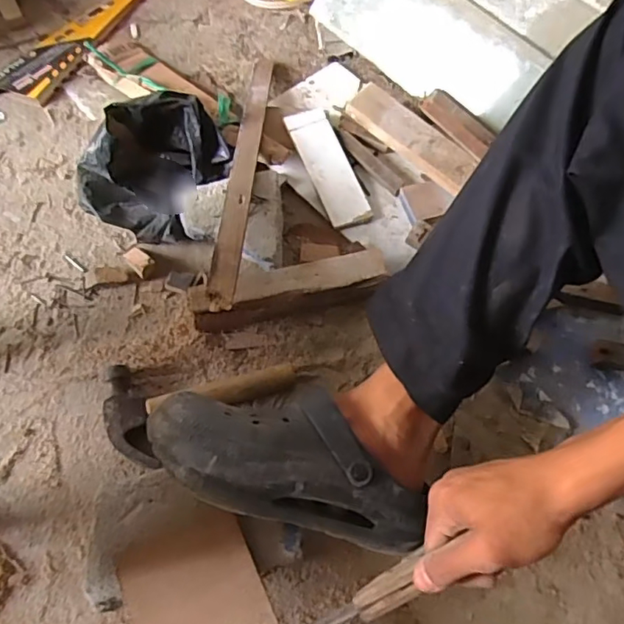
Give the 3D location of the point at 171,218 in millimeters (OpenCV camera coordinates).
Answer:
(-174, -115, 681)

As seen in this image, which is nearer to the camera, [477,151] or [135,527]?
[135,527]

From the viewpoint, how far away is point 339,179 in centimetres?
75.2

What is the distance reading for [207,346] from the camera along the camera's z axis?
2.162 ft

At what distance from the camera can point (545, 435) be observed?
0.640 m

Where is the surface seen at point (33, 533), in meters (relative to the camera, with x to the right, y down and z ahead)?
(-0.287, 0.229, 0.567)

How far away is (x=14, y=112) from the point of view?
783mm

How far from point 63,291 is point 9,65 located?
0.391 meters

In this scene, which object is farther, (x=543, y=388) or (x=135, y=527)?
(x=543, y=388)

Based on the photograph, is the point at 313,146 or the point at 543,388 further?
the point at 313,146

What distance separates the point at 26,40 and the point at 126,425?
63.7 centimetres

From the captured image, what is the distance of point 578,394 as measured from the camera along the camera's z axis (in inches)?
26.13

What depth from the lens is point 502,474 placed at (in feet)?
1.177

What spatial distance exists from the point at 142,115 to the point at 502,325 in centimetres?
50.8

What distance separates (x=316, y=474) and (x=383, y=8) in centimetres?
69.5

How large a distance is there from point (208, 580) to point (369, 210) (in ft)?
1.585

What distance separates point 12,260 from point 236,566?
1.561 feet

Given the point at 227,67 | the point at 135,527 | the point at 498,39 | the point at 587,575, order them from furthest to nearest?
the point at 227,67 → the point at 498,39 → the point at 587,575 → the point at 135,527

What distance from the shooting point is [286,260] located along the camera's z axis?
72.6 centimetres

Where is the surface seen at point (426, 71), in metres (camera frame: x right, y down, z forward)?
(0.171, -0.361, 0.822)

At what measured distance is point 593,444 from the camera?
334 mm

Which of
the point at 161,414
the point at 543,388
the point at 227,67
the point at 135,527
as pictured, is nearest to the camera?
the point at 161,414

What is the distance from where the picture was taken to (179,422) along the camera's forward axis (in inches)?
17.16
